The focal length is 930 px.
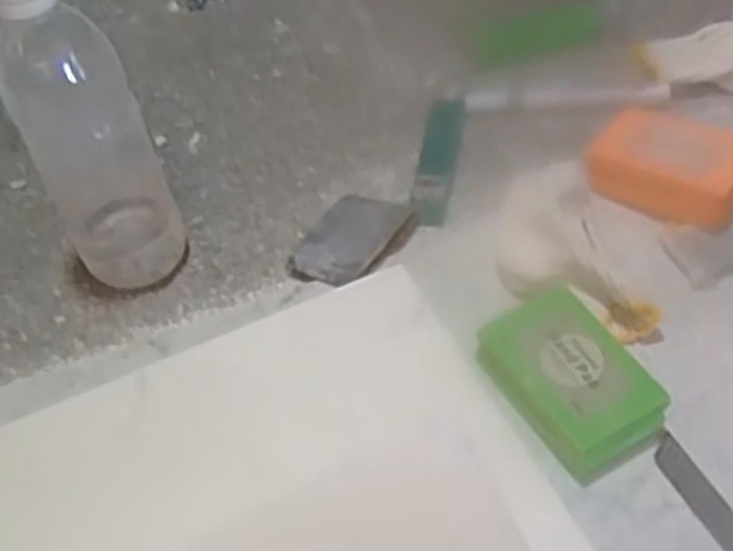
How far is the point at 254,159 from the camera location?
25.96 inches

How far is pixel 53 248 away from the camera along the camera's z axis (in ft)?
2.025

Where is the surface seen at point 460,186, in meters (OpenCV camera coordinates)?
(0.064, -0.058, 0.626)

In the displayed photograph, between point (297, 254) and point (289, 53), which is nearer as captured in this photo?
point (297, 254)

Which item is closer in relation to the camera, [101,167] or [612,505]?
[612,505]

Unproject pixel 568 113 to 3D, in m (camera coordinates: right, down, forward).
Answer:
(0.142, -0.112, 0.657)

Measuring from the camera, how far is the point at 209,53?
735 mm

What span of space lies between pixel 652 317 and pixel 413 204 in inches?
7.00

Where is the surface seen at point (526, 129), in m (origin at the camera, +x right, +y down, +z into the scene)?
(0.111, -0.100, 0.652)

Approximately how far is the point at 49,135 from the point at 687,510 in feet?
1.252

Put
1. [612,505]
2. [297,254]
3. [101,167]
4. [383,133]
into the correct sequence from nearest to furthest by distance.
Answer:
[612,505], [101,167], [297,254], [383,133]

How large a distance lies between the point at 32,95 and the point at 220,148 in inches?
7.48

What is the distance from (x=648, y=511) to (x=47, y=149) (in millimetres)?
368

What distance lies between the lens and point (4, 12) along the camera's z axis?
0.462m

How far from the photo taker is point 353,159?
0.656 m

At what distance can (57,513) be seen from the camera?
451mm

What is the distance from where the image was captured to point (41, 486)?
18.38 inches

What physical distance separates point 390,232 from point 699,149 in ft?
0.642

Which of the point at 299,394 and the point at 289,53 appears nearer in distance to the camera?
the point at 299,394

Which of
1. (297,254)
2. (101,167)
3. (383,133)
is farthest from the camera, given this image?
(383,133)

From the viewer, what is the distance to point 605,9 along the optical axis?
734 millimetres

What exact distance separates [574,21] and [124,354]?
42.4 centimetres

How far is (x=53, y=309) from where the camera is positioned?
58.5 cm
